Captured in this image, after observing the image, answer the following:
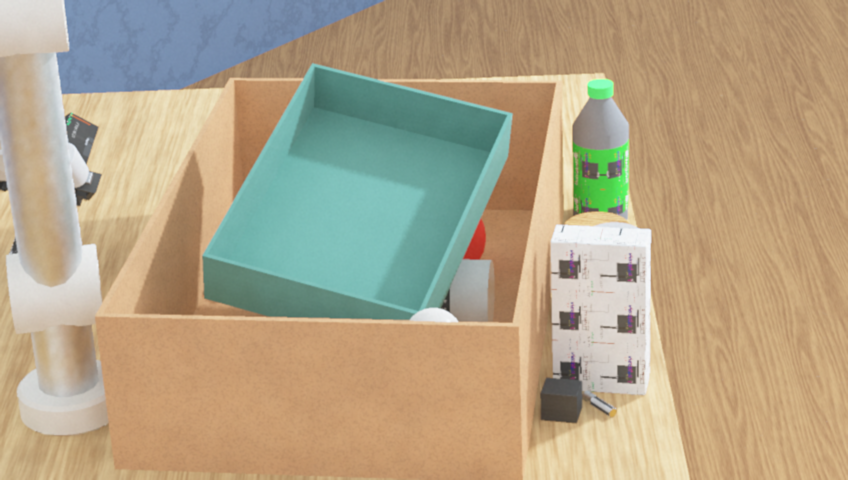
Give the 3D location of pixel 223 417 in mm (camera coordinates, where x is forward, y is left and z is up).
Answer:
(1928, 192, -170)

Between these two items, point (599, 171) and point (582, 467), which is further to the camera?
point (599, 171)

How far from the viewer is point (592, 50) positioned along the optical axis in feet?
17.255

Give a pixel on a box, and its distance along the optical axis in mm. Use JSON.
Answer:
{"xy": [601, 307], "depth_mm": 2018}

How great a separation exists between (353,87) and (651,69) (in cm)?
297.6

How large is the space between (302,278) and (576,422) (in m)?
0.320

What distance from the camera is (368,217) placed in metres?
2.151

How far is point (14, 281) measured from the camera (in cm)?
196.9

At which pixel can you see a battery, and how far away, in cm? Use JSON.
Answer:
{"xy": [599, 404], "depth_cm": 202.5}

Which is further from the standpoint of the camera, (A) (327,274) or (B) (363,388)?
(A) (327,274)

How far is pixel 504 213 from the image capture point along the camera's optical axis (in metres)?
2.444

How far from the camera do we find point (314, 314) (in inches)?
79.65

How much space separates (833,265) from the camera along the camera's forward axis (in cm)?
411.6

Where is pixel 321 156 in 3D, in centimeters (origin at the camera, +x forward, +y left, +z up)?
(221.5, 11.3, 9.2)

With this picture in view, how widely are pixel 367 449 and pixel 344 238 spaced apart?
28.8cm

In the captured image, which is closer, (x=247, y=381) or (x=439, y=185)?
(x=247, y=381)

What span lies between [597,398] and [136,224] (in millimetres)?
707

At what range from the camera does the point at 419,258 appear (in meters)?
2.112

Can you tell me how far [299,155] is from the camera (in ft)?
7.265
